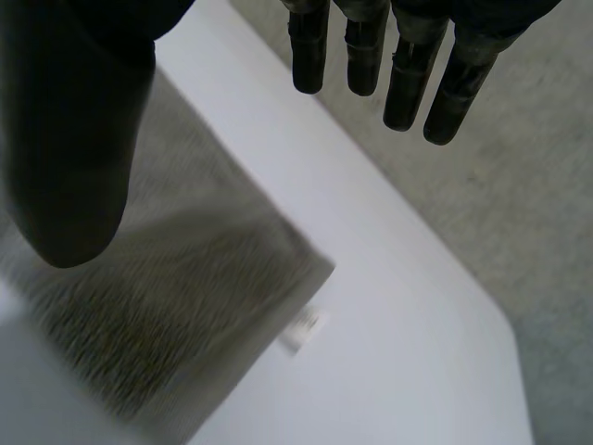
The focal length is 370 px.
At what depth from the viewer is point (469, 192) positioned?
60.2 cm

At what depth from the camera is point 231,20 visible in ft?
2.05

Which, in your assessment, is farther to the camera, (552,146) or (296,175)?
(552,146)

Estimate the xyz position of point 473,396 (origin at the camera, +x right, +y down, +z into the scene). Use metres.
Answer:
(0.190, 0.187, 0.381)

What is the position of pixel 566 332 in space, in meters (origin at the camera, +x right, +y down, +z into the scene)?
(0.453, 0.187, 0.599)

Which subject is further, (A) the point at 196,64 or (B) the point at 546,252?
(B) the point at 546,252

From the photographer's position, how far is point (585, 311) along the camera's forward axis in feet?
1.90

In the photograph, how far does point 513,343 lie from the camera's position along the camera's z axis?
575 mm

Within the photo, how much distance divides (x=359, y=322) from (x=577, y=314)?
48.3cm

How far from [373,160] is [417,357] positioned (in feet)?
1.27

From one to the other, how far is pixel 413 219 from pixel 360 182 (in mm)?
133

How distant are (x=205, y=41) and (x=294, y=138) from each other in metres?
0.18

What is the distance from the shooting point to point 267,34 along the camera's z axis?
67.2 cm

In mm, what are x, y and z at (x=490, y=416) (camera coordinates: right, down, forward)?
(208, 208, 381)

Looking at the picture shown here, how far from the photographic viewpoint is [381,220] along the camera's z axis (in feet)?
1.68

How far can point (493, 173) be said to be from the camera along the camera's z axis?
0.58 metres

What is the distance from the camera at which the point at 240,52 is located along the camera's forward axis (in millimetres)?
547

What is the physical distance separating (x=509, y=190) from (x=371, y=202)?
0.24 metres

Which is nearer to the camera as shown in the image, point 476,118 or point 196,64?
point 196,64

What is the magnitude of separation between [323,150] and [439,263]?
0.25 m

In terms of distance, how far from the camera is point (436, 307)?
0.46 metres
